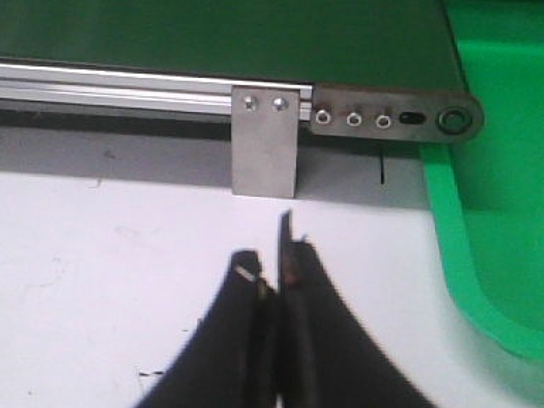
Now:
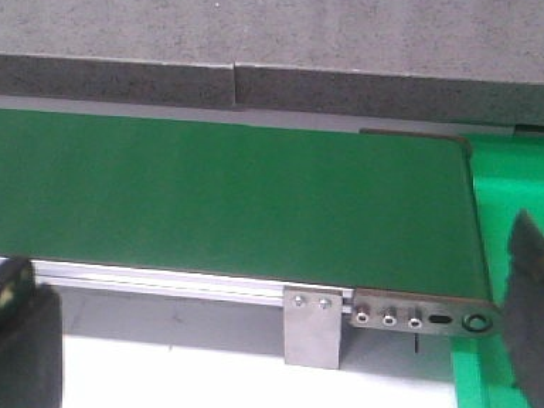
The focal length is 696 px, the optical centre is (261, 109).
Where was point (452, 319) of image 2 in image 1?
[426, 117]
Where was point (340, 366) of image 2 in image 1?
[296, 195]
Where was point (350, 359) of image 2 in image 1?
[308, 190]
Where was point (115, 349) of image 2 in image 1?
[34, 181]
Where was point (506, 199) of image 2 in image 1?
[478, 56]
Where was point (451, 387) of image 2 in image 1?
[425, 213]
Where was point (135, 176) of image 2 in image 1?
out of view
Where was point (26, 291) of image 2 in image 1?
on the gripper
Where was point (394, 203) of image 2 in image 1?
[359, 20]
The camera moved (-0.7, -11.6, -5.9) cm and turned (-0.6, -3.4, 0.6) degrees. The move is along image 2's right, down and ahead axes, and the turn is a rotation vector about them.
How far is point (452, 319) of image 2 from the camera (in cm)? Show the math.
In image 1: (426, 117)
Lens distortion: small
Corrected for the turn = (426, 117) rotated by (0.6, 3.4, -0.6) degrees = (470, 108)
Disparity in y = 108 − 319 = -211 px
Pixels from centre = 108 − 109 = -1 px
Depth = (focal length × move down − pixels from centre × move ahead) ÷ disparity = (696 × (-11.6) − (-1) × (-5.9)) ÷ (-211) = (-8073.6 − 5.9) ÷ (-211) = -8079.5 ÷ (-211) = 38.3 cm
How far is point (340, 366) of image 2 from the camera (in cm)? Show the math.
In image 1: (296, 195)
Lens distortion: small
Corrected for the turn = (296, 195) rotated by (0.6, 3.4, -0.6) degrees = (338, 187)
Disparity in y = 187 − 366 = -179 px
Pixels from centre = 187 − 109 = 78 px
Depth = (focal length × move down − pixels from centre × move ahead) ÷ disparity = (696 × (-11.6) − 78 × (-5.9)) ÷ (-179) = (-8073.6 − (-460.2)) ÷ (-179) = -7613.4 ÷ (-179) = 42.5 cm
